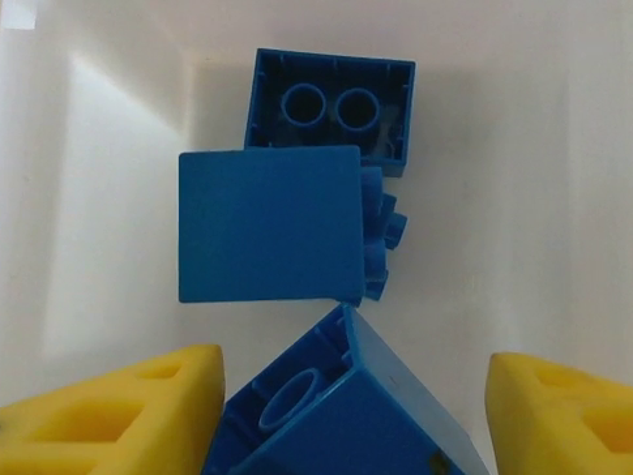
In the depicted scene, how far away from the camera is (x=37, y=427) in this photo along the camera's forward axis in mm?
69

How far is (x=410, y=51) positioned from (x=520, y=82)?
3.7cm

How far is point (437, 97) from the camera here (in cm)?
16.8

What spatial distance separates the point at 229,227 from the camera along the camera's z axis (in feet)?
0.358

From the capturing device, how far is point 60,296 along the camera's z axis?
111 mm

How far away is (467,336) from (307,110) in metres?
0.087

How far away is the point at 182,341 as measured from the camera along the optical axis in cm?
17.0

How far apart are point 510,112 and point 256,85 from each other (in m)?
0.078

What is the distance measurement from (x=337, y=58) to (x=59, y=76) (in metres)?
0.071

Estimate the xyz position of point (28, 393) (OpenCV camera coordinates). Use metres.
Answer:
(-0.054, 0.029, 0.100)

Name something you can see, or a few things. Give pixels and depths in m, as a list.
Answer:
- tilted blue brick (332, 456): 0.071 m

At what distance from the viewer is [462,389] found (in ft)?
0.528

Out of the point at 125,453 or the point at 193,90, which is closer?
the point at 125,453

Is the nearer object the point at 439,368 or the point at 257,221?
the point at 257,221

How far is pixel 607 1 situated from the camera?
0.308ft

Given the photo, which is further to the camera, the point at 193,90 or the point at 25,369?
the point at 193,90

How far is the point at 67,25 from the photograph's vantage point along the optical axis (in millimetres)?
107

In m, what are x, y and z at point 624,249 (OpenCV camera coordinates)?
(0.057, 0.002, 0.090)
